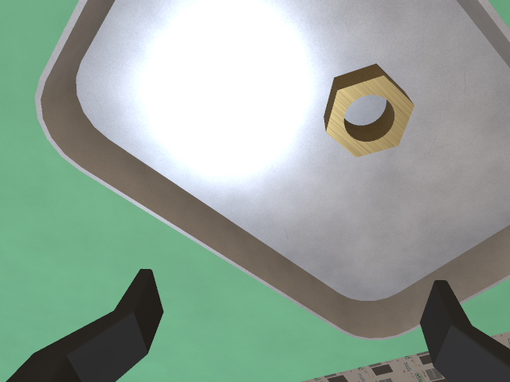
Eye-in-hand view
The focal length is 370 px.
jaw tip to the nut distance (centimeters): 10.9
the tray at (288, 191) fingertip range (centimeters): 11.3
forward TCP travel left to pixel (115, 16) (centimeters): 10.9
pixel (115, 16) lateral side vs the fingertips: left
